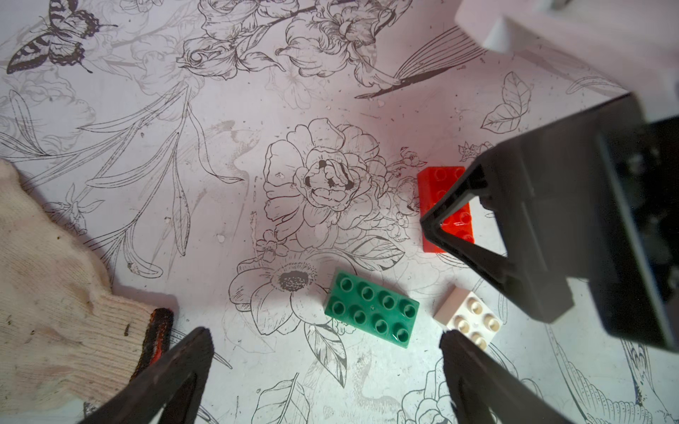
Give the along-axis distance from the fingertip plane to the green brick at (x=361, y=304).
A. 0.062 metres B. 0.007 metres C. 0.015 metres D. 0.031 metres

A. 0.062 metres

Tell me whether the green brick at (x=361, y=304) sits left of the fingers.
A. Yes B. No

B. No

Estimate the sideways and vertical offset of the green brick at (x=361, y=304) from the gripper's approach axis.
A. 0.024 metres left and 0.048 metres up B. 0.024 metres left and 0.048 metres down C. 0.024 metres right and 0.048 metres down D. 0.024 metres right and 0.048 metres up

C. 0.024 metres right and 0.048 metres down

